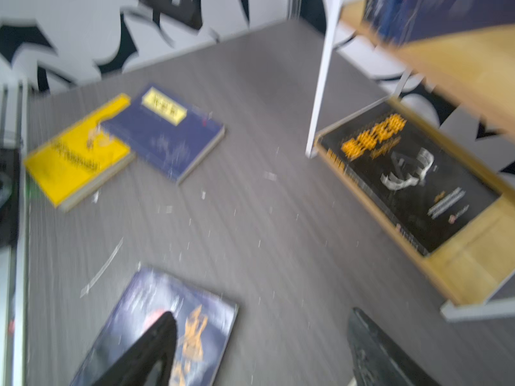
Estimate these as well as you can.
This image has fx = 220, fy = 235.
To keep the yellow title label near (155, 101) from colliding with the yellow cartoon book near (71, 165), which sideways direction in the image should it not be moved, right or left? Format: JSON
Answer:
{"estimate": "left"}
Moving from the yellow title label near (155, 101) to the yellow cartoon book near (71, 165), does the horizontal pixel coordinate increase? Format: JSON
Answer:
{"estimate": "no"}
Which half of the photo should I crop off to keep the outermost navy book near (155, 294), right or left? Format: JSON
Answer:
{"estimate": "right"}
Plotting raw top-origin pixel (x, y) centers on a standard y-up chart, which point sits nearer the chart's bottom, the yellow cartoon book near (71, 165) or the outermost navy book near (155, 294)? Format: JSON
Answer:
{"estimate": "the yellow cartoon book"}
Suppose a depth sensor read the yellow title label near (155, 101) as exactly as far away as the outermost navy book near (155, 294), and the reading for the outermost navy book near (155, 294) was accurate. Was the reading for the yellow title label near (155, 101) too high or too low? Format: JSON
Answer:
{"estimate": "too low"}
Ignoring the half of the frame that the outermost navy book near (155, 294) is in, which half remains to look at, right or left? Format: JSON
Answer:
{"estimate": "right"}
